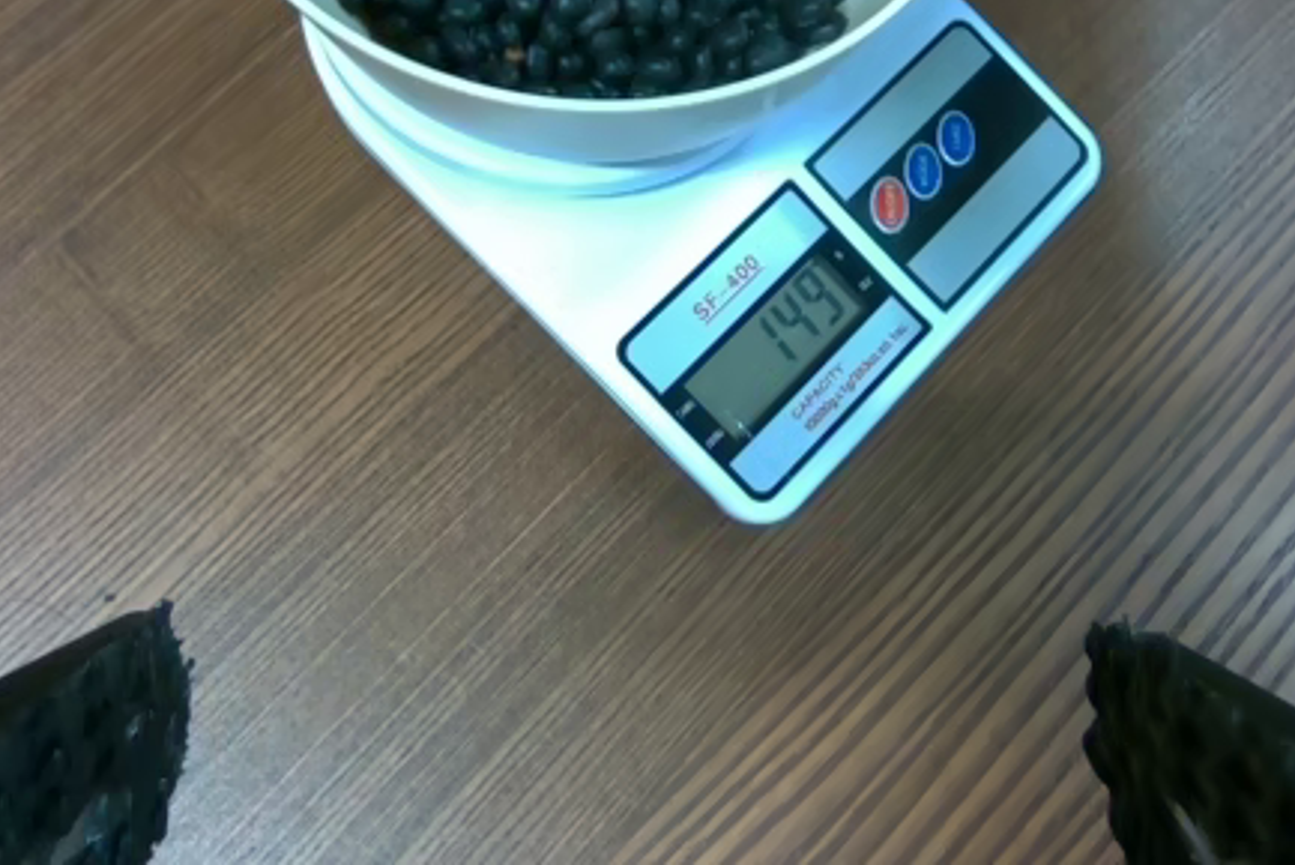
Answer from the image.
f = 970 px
Q: I'm about to grab the display at [767, 357]. How wide is it? Roughly is fine.
A: about 2 cm
Q: How long is the display at [767, 357]? Roughly is fine.
A: about 5 cm
Q: Between the display at [767, 357] and the scale at [755, 276], how far is it? Roughly is fine.
A: about 2 cm
